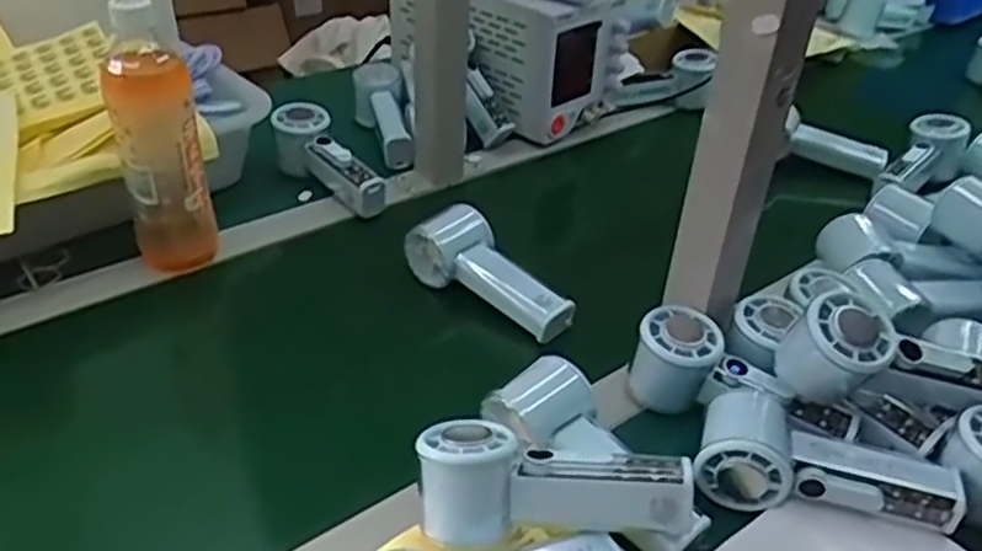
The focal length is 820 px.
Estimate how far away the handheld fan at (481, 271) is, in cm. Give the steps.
Opposite edges: (422, 221), (548, 342)
Real span: about 14.6 cm
Apparent span = sqrt((548 - 422)^2 + (342 - 221)^2) = 175 px
Distance = focal length * real span / apparent span = 820 * 14.6 / 175 = 68.4 cm
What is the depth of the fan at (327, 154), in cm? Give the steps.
Opposite edges: (278, 107), (370, 218)
Real span: about 14.4 cm
Apparent span = sqrt((370 - 278)^2 + (218 - 107)^2) = 144 px
Distance = focal length * real span / apparent span = 820 * 14.4 / 144 = 82.0 cm
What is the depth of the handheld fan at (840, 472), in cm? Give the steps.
Opposite edges: (701, 439), (966, 503)
Real span: about 17.2 cm
Apparent span = sqrt((966 - 701)^2 + (503 - 439)^2) = 273 px
Distance = focal length * real span / apparent span = 820 * 17.2 / 273 = 51.7 cm
